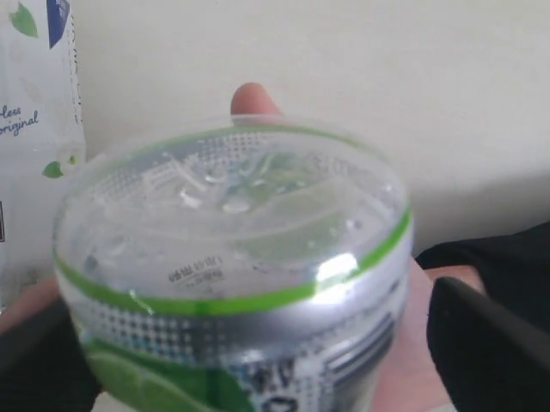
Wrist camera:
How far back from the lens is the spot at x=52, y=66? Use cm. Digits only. 17.9
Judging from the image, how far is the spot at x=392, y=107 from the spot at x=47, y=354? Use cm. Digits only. 23.0
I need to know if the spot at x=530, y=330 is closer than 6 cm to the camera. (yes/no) No.
